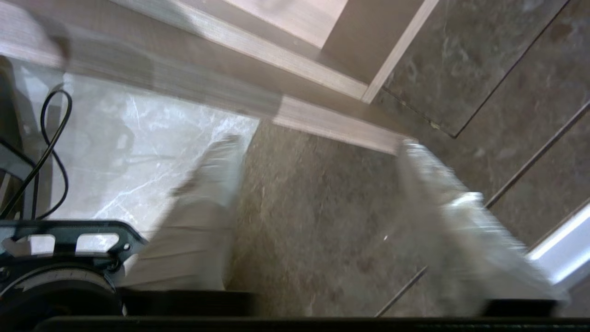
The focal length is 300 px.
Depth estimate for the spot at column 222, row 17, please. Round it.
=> 26 centimetres
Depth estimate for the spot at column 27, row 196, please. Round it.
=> 41 centimetres
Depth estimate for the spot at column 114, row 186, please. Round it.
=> 71 centimetres
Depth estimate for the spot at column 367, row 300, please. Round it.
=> 45 centimetres
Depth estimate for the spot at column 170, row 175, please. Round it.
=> 76 centimetres
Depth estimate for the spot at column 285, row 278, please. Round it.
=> 61 centimetres
